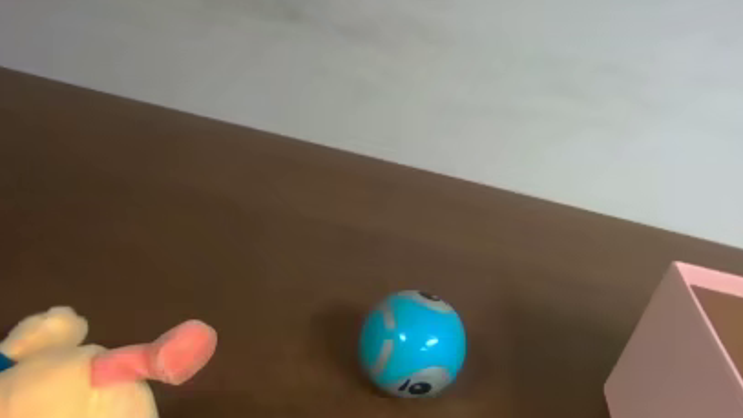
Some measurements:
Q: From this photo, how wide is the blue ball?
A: approx. 0.057 metres
